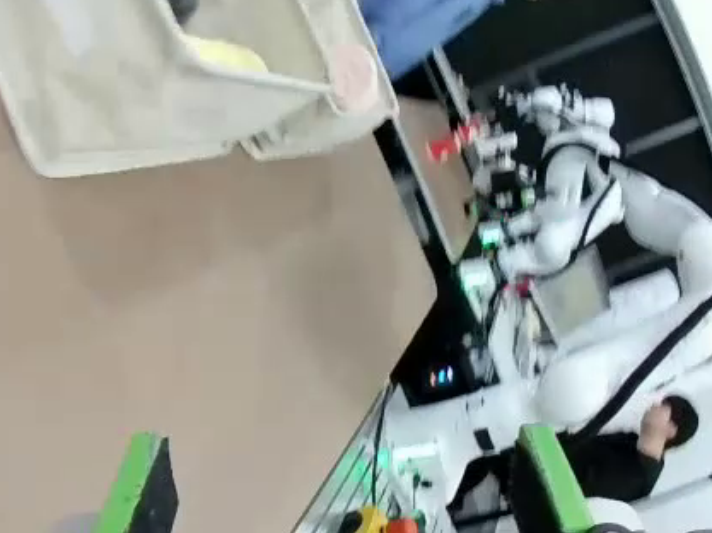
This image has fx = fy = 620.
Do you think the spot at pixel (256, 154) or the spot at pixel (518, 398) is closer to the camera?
The spot at pixel (256, 154).
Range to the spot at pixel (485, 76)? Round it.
Around 406 cm.
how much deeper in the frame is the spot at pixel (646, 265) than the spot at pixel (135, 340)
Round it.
Around 373 cm.
